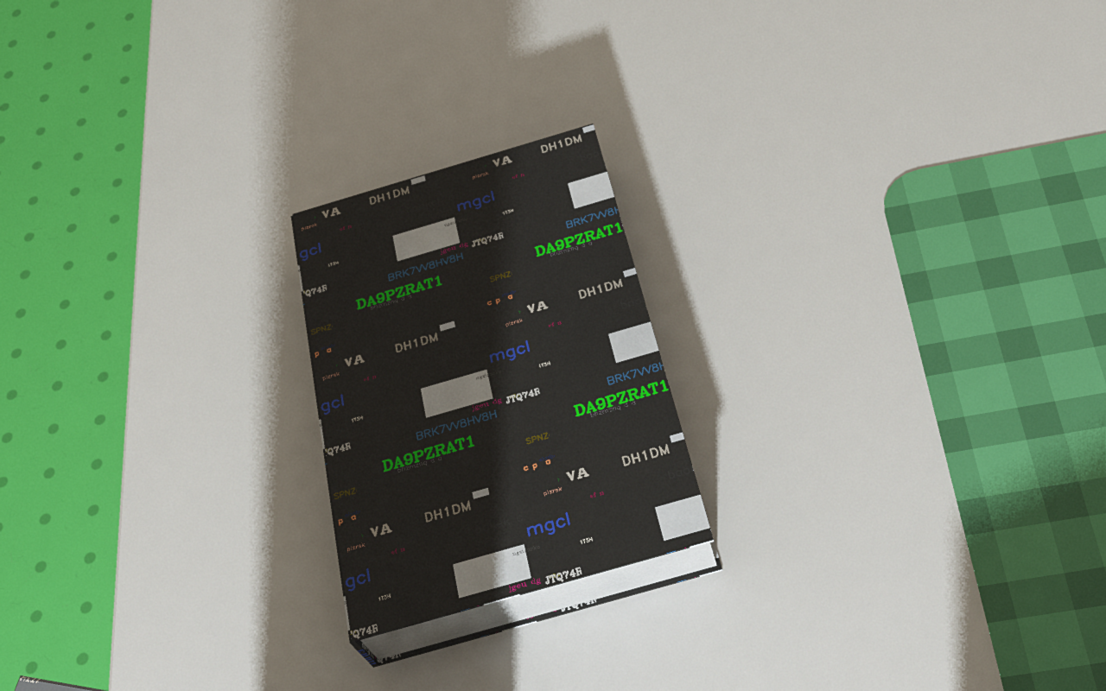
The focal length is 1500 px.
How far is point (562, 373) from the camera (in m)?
0.542
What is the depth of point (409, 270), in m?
0.580
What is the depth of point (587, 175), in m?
0.585
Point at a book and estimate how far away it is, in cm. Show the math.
Pixel: (492, 402)
Edge pixels: (322, 443), (658, 346)
Apparent size = sqrt((658 - 322)^2 + (443 - 346)^2) = 350 px
Real size: about 12.7 cm
Depth = focal length * real size / apparent size = 1500 * 12.7 / 350 = 54.4 cm
